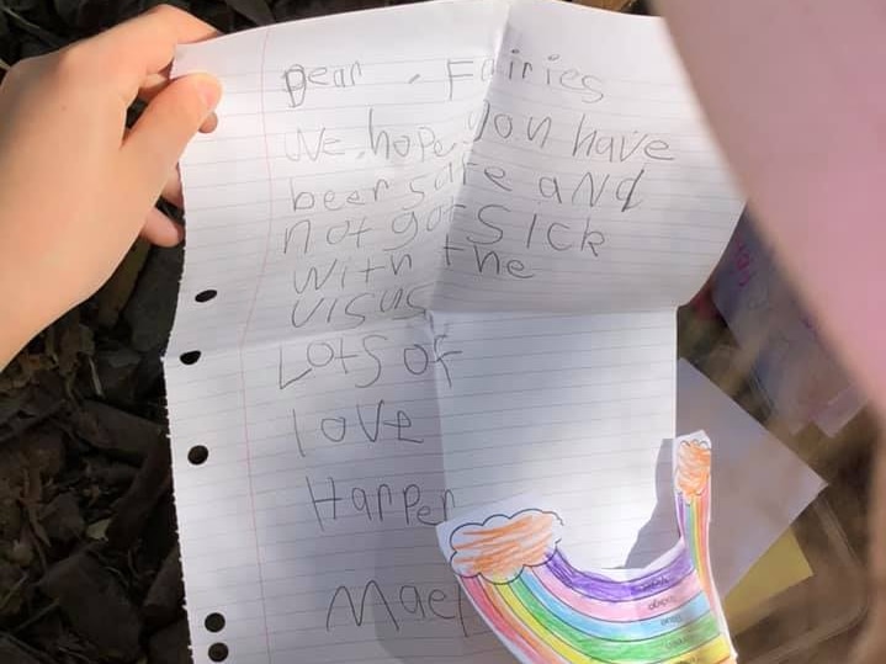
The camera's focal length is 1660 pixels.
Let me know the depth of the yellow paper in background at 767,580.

880 mm

